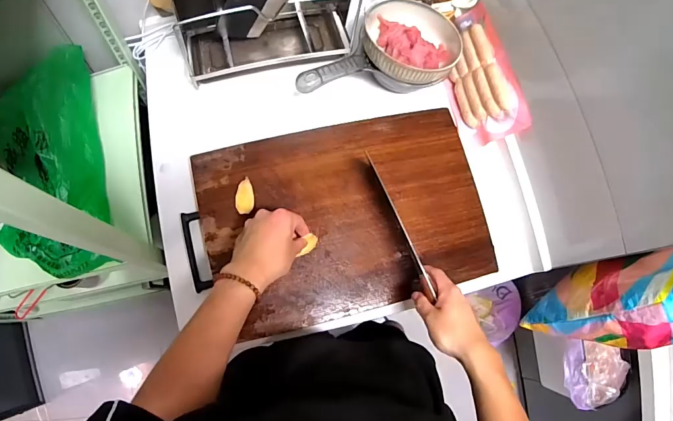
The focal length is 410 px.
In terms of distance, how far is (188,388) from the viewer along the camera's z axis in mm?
338

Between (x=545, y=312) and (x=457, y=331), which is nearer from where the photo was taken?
(x=457, y=331)

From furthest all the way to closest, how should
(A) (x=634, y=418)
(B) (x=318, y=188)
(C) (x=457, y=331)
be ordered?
(A) (x=634, y=418), (B) (x=318, y=188), (C) (x=457, y=331)

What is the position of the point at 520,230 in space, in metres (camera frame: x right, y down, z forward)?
(0.329, 0.034, 0.675)

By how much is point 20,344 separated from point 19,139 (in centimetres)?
109.8

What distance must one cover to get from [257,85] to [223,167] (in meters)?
0.17

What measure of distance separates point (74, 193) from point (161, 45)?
12.27 inches

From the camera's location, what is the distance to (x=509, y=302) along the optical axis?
4.336ft

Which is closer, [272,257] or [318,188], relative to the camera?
[272,257]

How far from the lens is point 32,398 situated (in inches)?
44.73

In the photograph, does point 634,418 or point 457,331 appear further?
point 634,418

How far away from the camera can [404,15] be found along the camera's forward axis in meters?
0.64

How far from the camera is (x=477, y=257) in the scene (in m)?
0.64

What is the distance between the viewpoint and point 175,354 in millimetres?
370

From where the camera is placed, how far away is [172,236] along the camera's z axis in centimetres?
60.1

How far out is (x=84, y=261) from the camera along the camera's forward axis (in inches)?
21.09

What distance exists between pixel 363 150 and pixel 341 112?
0.262 ft

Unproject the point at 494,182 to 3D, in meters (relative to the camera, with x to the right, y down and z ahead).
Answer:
(0.285, -0.053, 0.698)

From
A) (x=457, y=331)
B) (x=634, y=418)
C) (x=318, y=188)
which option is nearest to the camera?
(x=457, y=331)

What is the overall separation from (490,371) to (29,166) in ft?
2.54

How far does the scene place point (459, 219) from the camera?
650 millimetres

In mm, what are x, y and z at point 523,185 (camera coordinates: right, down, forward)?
(329, -47, 664)

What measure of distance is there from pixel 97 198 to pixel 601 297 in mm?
796
